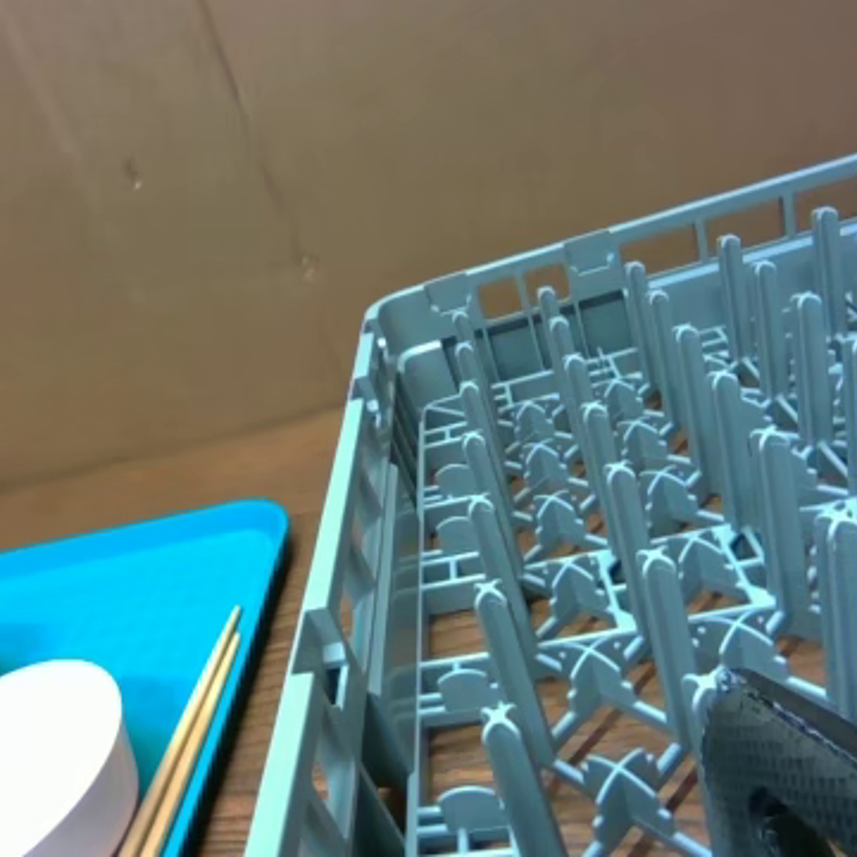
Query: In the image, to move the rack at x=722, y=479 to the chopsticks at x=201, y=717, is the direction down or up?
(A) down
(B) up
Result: (A) down
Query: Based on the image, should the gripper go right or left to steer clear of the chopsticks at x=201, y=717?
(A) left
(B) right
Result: (B) right
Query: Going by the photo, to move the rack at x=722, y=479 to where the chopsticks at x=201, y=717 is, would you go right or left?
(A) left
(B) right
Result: (A) left
